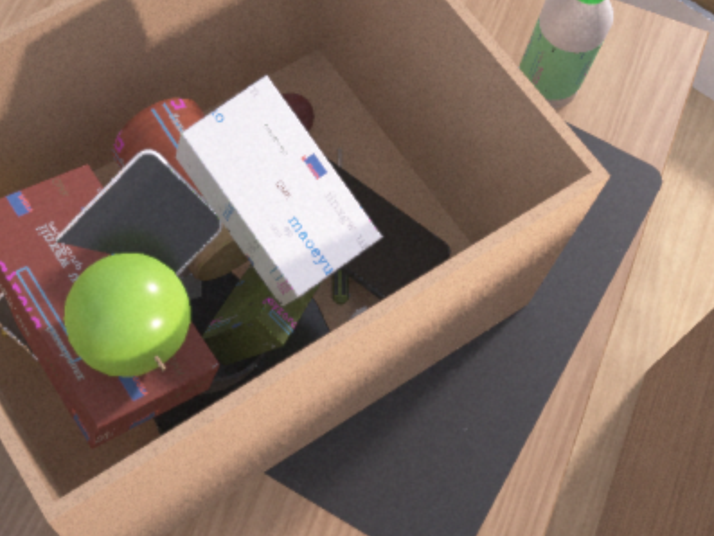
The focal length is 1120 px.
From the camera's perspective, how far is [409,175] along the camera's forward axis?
3.130ft

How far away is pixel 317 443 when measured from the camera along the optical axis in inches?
33.79

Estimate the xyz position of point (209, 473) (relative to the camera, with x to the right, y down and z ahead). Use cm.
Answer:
(-9.8, 13.7, 74.0)

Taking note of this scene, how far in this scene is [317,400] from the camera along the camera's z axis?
0.75 metres

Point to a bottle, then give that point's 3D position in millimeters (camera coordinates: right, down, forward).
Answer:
(569, 35), at (166, -183, 901)

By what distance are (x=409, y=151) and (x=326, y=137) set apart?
0.239 ft

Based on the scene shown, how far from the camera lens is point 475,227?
0.91 metres

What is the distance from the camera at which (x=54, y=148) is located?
863mm

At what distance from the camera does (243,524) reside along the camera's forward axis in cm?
82.9

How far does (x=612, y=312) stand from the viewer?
36.40 inches

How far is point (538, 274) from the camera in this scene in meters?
0.84

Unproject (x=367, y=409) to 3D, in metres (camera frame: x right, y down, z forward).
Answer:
(0.008, 0.110, 0.873)

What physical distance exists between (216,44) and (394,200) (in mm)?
196
